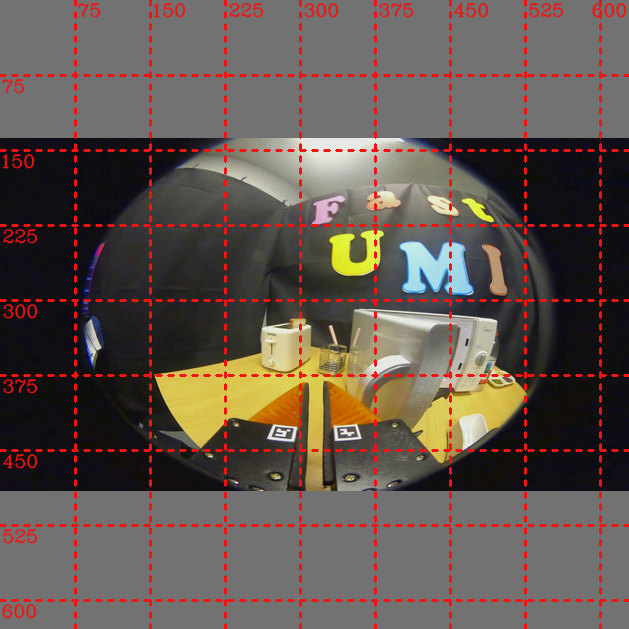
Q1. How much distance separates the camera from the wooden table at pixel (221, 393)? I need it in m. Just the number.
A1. 0.343

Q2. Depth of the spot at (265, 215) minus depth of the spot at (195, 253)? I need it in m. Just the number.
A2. 0.323

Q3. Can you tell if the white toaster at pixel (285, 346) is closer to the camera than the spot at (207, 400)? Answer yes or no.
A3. No

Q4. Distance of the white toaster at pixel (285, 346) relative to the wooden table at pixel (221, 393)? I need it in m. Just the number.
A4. 0.271

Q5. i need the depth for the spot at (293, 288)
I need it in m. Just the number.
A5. 0.993

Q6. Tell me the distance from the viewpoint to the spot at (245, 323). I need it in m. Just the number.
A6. 0.952

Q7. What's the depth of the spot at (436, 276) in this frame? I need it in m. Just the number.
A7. 0.567

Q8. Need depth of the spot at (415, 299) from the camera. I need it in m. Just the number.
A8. 0.636

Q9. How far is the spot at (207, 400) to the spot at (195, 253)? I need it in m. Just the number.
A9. 0.843

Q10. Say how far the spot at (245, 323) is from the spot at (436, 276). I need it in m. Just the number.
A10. 1.110

